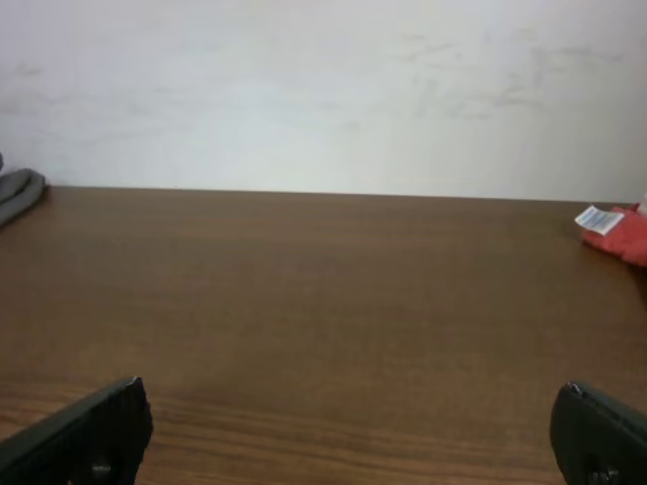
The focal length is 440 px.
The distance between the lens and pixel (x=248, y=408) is 0.316 meters.
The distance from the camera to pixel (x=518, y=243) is 0.496 meters.
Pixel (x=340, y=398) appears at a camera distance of 0.318 meters.
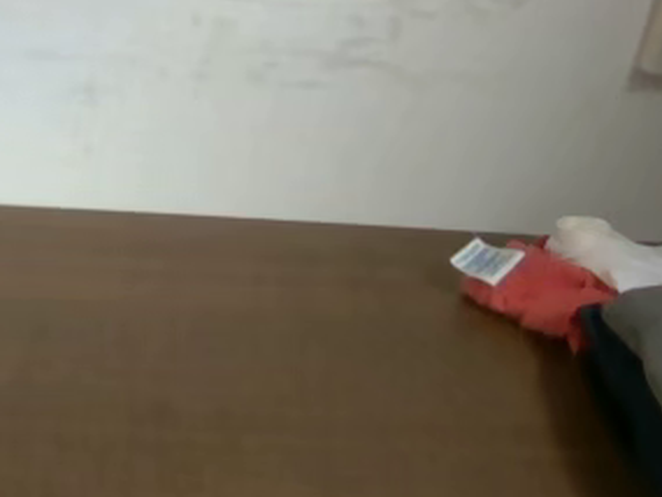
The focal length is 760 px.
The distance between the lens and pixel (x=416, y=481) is 0.377 meters.
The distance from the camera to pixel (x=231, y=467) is 0.362 meters.
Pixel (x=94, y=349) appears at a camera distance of 0.434 meters.
